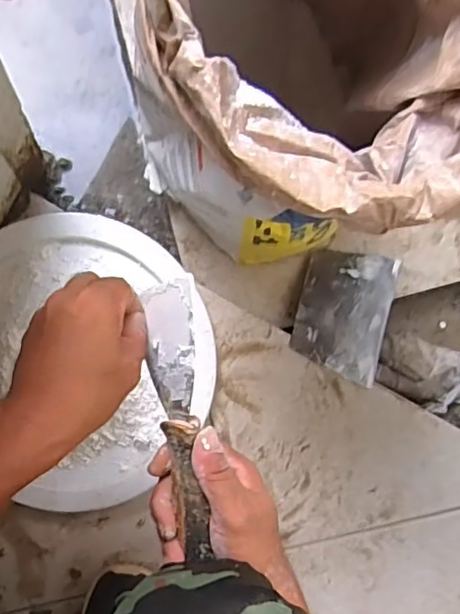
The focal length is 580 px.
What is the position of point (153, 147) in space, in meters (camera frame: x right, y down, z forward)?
(-0.081, -0.148, 0.617)

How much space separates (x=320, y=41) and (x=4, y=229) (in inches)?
14.31

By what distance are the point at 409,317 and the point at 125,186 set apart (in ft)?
1.193

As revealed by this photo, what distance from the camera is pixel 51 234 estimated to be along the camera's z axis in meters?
0.609

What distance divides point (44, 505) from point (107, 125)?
444 millimetres

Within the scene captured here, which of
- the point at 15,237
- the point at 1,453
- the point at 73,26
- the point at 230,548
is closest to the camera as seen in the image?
the point at 1,453

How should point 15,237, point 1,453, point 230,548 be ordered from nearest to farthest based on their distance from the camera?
point 1,453 → point 230,548 → point 15,237

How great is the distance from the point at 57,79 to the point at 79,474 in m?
0.469

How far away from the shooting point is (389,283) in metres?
0.694

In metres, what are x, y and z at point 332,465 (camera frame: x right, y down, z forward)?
(0.108, 0.176, 0.631)

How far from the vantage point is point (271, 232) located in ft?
1.952

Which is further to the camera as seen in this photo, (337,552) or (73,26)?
(73,26)

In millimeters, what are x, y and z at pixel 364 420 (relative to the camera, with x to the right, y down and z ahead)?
(139, 127, 640)

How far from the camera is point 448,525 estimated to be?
64.1 cm

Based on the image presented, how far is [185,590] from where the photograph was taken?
0.806 feet

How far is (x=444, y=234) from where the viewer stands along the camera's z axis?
28.34 inches

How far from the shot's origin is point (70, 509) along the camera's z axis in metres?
0.564

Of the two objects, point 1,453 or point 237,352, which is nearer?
point 1,453

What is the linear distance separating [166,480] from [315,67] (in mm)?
465

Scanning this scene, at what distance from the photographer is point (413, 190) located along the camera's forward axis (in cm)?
34.6

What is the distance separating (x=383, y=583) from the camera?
622 mm

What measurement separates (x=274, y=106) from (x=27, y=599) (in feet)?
1.738

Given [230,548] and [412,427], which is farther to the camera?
[412,427]
